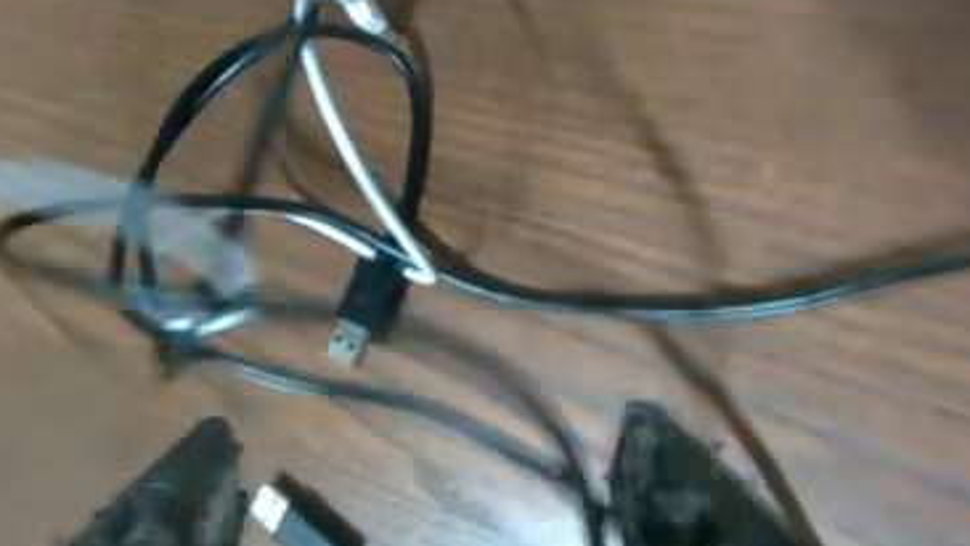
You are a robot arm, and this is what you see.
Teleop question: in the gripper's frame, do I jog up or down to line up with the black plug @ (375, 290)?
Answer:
down
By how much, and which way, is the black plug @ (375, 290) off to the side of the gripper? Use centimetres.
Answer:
1.1 centimetres to the left
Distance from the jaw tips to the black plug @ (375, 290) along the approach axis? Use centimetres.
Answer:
approximately 17.0 centimetres
